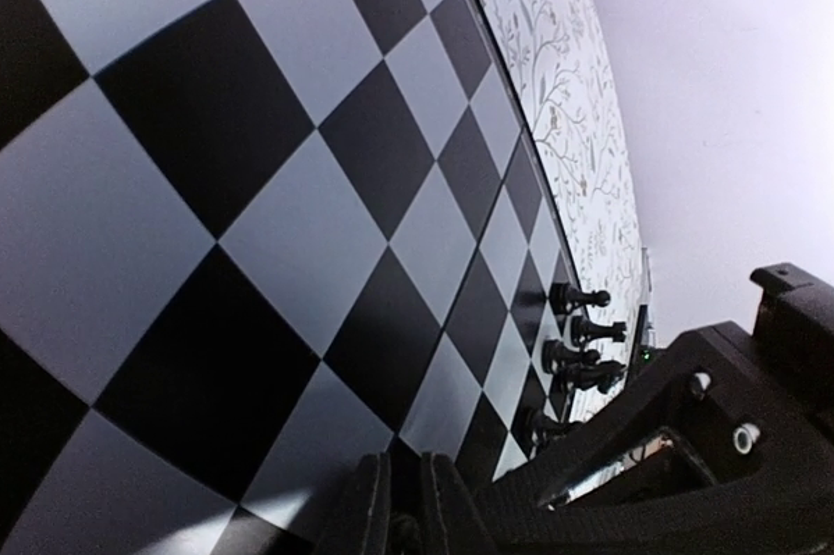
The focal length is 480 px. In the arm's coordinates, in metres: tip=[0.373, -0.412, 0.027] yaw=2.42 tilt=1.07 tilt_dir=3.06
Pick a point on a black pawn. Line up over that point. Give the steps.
Black pawn: at (567, 298)
Where the gripper would land: (375, 464)
Offset right in the picture ~ 0.135 m
Offset up in the picture ~ 0.033 m
Picture right, in the arm's axes = (cos(yaw), sin(yaw)) = (cos(2.42), sin(2.42)) = (-0.751, 0.661)
Picture up, in the arm's axes = (-sin(yaw), cos(yaw)) = (-0.661, -0.751)
Move = offset right * picture right + offset up * picture up = 0.135 * (-0.751, 0.661) + 0.033 * (-0.661, -0.751) = (-0.123, 0.064) m
Target = tip + move = (0.373, -0.412) + (-0.123, 0.064) = (0.250, -0.348) m
Distance to move = sqrt((-0.123)**2 + 0.064**2) = 0.139 m
Lined up to begin with (within 0.02 m)? 0.139 >= 0.02, so no
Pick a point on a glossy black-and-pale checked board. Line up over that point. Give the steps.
Glossy black-and-pale checked board: at (261, 239)
Where the gripper would land: (375, 464)
Offset right in the picture ~ -0.031 m
Offset up in the picture ~ 0.049 m
Picture right, in the arm's axes = (cos(yaw), sin(yaw)) = (cos(2.42), sin(2.42)) = (-0.751, 0.661)
Picture up, in the arm's axes = (-sin(yaw), cos(yaw)) = (-0.661, -0.751)
Move = offset right * picture right + offset up * picture up = -0.031 * (-0.751, 0.661) + 0.049 * (-0.661, -0.751) = (-0.009, -0.057) m
Target = tip + move = (0.373, -0.412) + (-0.009, -0.057) = (0.364, -0.469) m
Distance to move = sqrt((-0.009)**2 + (-0.057)**2) = 0.058 m
Lined up to begin with (within 0.02 m)? 0.058 >= 0.02, so no
